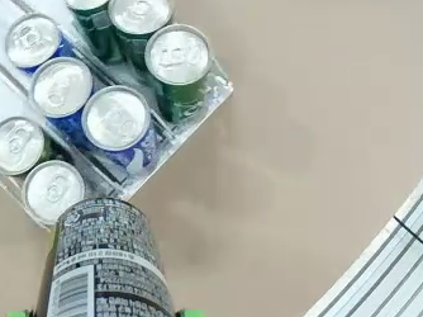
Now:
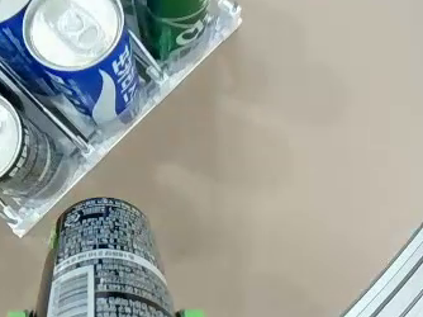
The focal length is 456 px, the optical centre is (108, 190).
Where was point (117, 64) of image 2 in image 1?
[145, 141]
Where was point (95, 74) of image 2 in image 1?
[131, 150]
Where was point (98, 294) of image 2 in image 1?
moved
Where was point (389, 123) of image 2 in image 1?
[349, 162]
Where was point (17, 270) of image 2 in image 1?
hidden
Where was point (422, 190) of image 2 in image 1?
[377, 212]
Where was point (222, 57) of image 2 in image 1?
[219, 118]
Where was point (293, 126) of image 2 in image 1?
[273, 168]
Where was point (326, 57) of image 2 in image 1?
[299, 113]
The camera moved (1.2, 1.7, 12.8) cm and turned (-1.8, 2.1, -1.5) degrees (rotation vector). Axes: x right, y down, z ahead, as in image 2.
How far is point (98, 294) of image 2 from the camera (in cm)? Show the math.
Same point in image 1: it moved, so can't triangulate
Depth ~ 13.5 cm
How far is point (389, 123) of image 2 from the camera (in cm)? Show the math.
Same point in image 1: (349, 162)
Lens distortion: too large to triangulate
Depth ~ 32.6 cm
